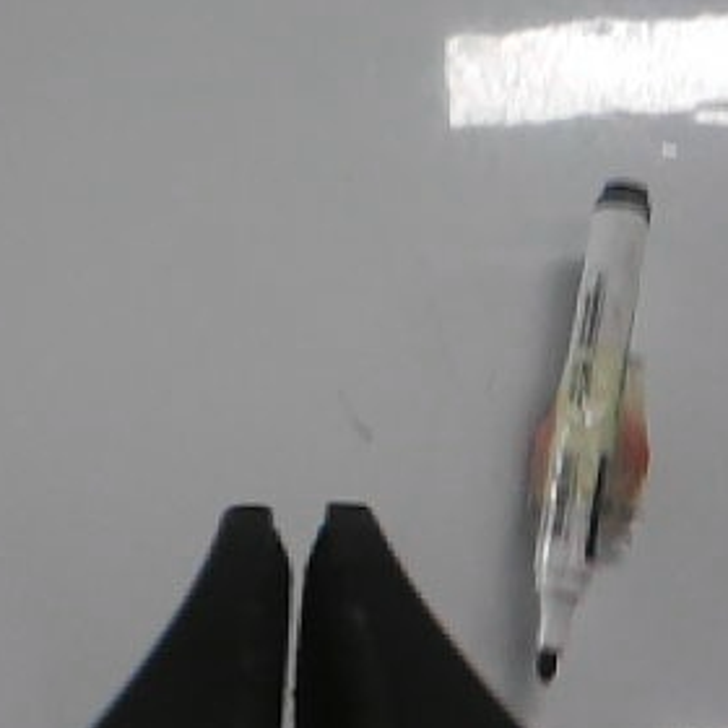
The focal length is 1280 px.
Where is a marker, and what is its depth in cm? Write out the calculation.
Position in the image: (575, 495)
Edge pixels: (560, 655), (612, 182)
Apparent size = √((612 - 560)² + (655 - 182)²) = 476 px
True size ≈ 12.7 cm
Depth = focal length · true size / apparent size = 1280 · 12.7 / 476 = 34.2 cm
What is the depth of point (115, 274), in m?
0.386
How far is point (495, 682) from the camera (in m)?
0.335
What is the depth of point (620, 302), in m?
0.350
